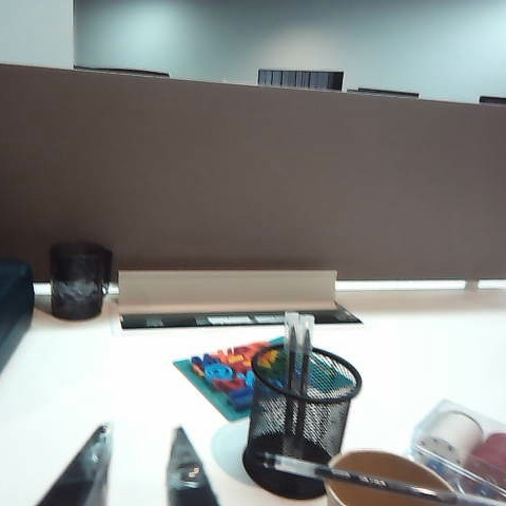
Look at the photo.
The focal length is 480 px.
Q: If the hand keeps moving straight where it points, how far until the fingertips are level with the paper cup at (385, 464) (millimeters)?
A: Roughly 146 mm ahead of the tips.
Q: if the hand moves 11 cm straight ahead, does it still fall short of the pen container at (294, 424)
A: yes
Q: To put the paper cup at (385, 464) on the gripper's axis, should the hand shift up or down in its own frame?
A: For pointing at the paper cup at (385, 464), the required vertical shift in the gripper frame is down.
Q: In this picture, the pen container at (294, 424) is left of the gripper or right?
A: I'd say right.
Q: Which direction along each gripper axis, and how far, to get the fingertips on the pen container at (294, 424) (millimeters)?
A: Go 92 mm right, 220 mm down and 201 mm forward.
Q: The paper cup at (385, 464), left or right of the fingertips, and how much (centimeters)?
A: My estimate is 13.7 cm right.
